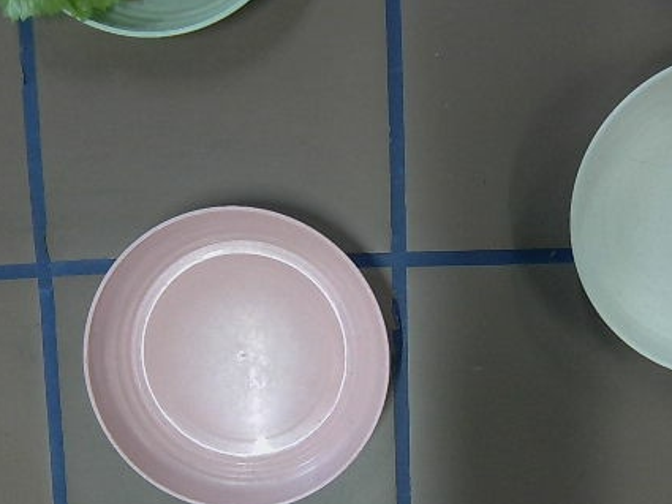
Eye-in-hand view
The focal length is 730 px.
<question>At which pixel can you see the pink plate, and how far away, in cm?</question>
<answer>(237, 359), 50.2 cm</answer>
